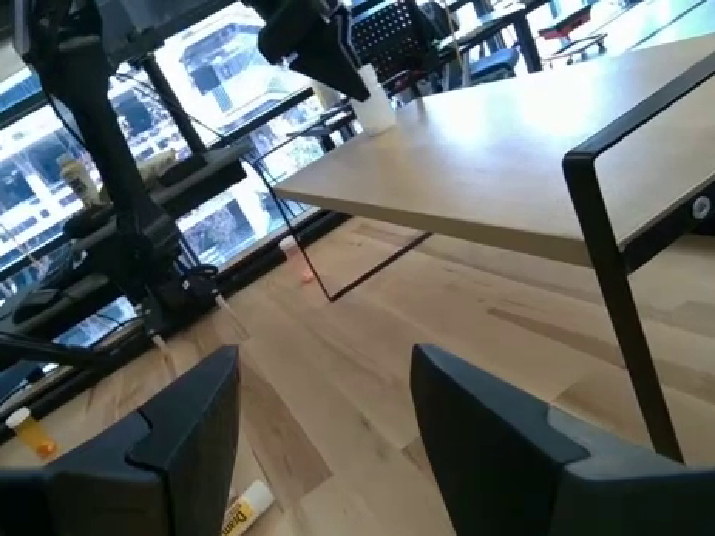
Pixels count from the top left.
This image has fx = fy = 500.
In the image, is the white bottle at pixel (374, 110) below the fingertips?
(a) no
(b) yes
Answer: a
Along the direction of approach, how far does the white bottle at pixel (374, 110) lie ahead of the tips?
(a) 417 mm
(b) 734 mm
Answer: a
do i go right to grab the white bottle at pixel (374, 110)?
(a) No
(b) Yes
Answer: b
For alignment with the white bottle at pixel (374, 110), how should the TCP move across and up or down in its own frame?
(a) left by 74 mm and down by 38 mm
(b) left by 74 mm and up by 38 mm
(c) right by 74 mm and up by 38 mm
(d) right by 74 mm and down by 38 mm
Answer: c
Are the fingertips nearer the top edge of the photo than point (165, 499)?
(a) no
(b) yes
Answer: b
